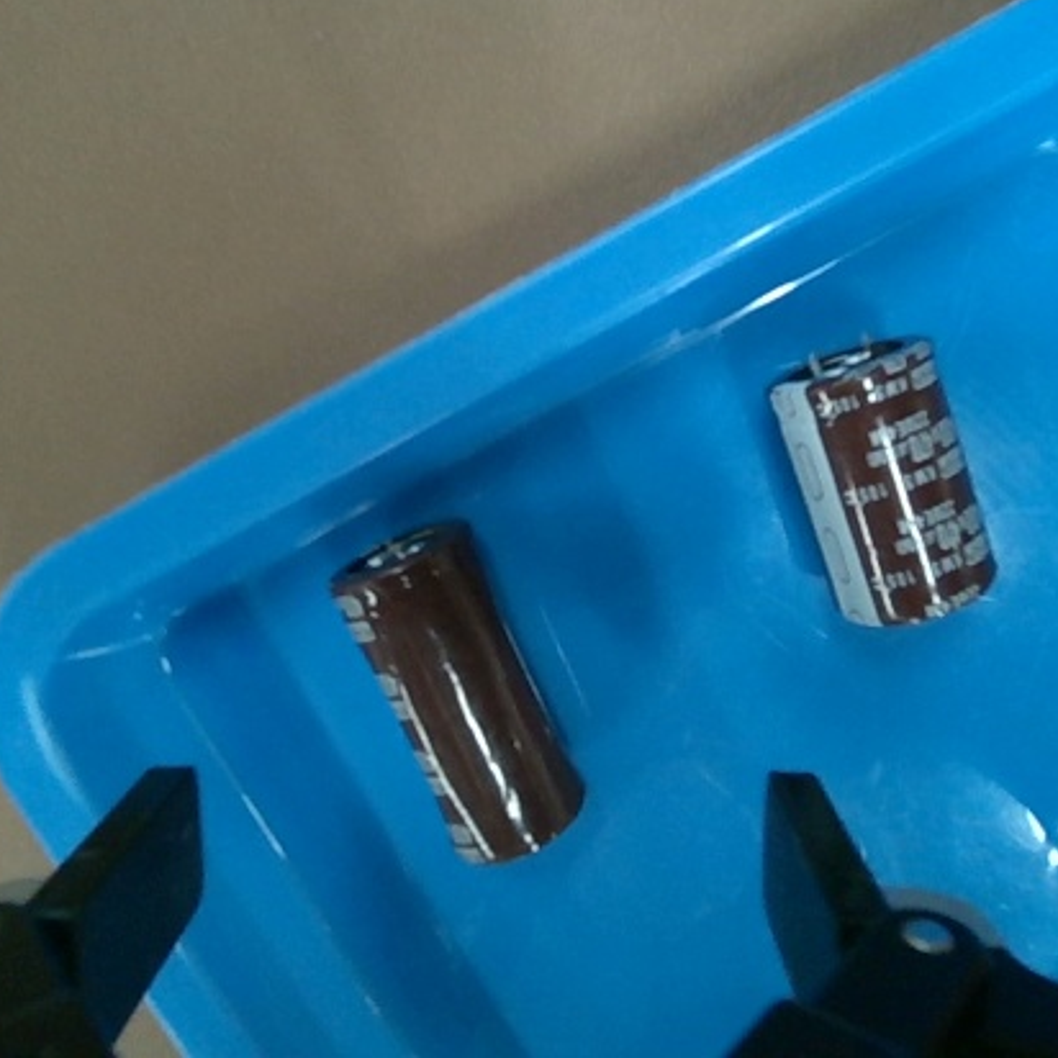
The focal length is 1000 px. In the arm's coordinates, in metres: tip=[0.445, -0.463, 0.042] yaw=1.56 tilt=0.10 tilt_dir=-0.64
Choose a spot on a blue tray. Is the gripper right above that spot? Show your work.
Blue tray: at (489, 376)
Going straight down, the gripper lands at: (496, 764)
Offset right in the picture ≈ 0.002 m
Offset up in the picture ≈ 0.073 m
Picture right, in the arm's axes = (cos(yaw), sin(yaw)) = (cos(1.56), sin(1.56)) = (0.011, 1.000)
Picture up, in the arm's axes = (-sin(yaw), cos(yaw)) = (-1.000, 0.011)
Move = offset right * picture right + offset up * picture up = 0.002 * (0.011, 1.000) + 0.073 * (-1.000, 0.011) = (-0.073, 0.003) m
New position = tip + move = (0.445, -0.463) + (-0.073, 0.003) = (0.372, -0.460) m
Length of the move = sqrt((-0.073)^2 + 0.003^2) = 0.073 m
Lined up (within 0.02 m)? 0.073 >= 0.02, so no
